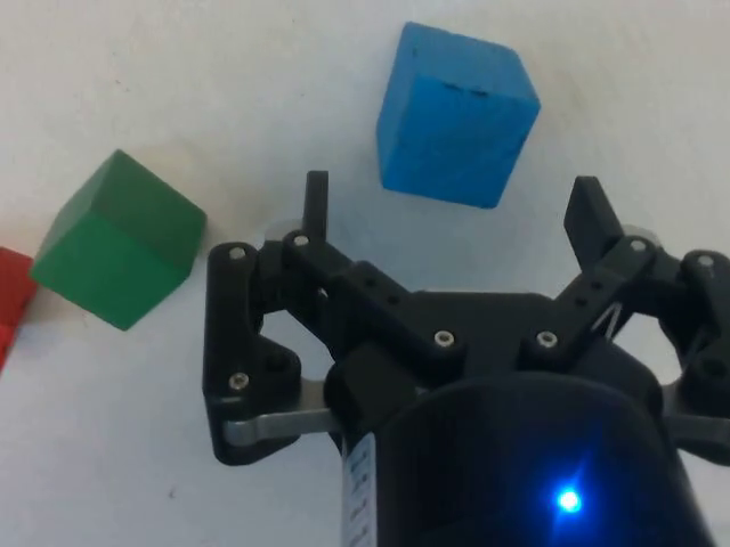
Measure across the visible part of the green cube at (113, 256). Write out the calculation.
Actual size ~ 6.8 cm
Edges: (77, 305), (168, 184)
Size in the image = sqrt((168 - 77)**2 + (305 - 184)**2) = 151 px
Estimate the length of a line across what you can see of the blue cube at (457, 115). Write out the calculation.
Actual size ~ 6.7 cm
Edges: (436, 198), (478, 40)
Size in the image = sqrt((478 - 436)**2 + (198 - 40)**2) = 163 px
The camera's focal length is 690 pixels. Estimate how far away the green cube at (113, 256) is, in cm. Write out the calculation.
Distance from the camera = focal length * actual size / size in the image = 690 * 6.8 / 151 = 31.1 cm
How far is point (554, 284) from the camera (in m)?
0.380
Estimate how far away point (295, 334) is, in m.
0.398
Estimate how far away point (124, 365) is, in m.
0.408
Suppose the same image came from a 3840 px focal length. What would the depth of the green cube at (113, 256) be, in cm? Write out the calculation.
Distance from the camera = focal length * actual size / size in the image = 3840 * 6.8 / 151 = 172.9 cm
